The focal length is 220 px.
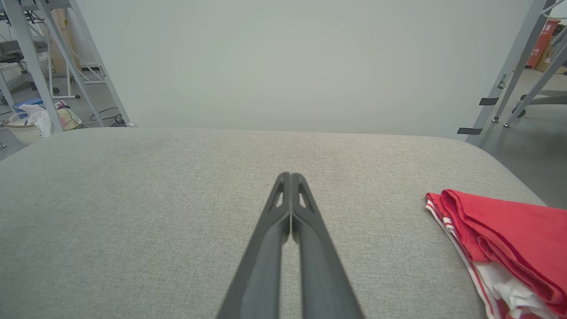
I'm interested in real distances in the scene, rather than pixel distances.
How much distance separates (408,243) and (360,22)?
508mm

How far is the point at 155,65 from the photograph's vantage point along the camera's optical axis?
67.6cm

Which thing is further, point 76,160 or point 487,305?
point 76,160

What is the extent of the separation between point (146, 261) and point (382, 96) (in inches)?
25.54

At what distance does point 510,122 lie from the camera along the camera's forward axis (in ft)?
5.029

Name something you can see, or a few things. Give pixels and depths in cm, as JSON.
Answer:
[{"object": "garment", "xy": [504, 235], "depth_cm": 21.5}]

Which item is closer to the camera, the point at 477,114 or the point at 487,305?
the point at 487,305

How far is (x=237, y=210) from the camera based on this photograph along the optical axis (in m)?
0.295

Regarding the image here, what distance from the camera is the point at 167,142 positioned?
1.500ft

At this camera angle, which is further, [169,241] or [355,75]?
[355,75]

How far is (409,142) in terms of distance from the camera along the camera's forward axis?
0.454 m

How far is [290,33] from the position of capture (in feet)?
1.834

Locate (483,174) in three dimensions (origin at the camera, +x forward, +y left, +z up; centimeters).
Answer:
(36.5, -34.7, -2.7)

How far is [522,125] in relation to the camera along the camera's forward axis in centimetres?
152.3

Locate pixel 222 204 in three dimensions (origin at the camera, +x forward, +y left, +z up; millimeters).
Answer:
(305, 86, -64)

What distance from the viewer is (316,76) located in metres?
0.614

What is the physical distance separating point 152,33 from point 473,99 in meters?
0.930

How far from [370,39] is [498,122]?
67.33 inches
